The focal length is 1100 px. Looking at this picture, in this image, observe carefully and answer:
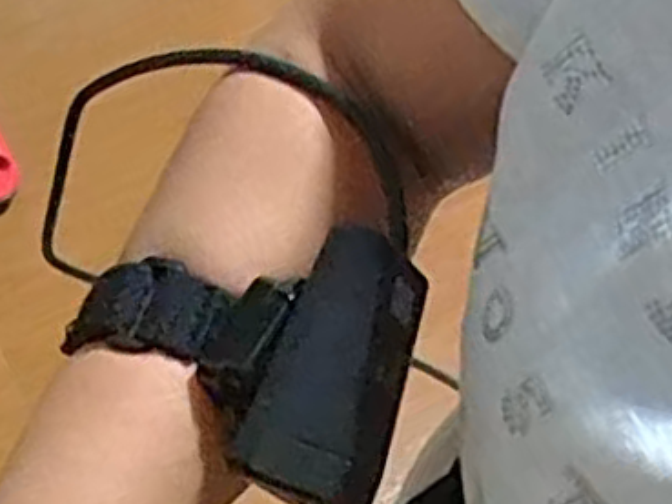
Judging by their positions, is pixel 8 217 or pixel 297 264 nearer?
pixel 297 264

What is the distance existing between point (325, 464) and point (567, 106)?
10.1 cm

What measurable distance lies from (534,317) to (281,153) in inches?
4.29

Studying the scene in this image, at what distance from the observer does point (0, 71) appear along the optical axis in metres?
1.621

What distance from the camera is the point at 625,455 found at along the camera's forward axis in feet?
0.693

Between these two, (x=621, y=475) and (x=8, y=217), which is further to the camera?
(x=8, y=217)

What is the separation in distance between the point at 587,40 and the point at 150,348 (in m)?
0.135

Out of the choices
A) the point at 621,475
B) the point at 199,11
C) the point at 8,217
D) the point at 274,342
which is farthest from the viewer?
the point at 199,11

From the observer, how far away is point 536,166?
0.245 m

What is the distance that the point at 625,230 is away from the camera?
22.1 centimetres

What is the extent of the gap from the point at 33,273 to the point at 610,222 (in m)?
1.222

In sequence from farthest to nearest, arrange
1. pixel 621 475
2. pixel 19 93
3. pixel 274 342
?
pixel 19 93, pixel 274 342, pixel 621 475

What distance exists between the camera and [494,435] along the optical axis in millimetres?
247

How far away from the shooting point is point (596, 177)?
0.766ft

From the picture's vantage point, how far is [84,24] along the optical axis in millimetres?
1718

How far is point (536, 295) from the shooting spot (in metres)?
0.235

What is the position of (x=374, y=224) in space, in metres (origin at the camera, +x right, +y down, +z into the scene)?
(0.010, -0.007, 0.298)

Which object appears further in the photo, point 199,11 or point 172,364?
point 199,11

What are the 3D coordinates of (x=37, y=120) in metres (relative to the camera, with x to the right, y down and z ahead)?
(-0.403, -0.177, 1.472)

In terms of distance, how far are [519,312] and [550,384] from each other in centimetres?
1.9

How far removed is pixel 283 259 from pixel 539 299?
0.087 meters

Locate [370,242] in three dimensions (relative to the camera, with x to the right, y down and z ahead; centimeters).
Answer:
(0.9, -0.2, 29.4)

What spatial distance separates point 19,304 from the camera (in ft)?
4.442
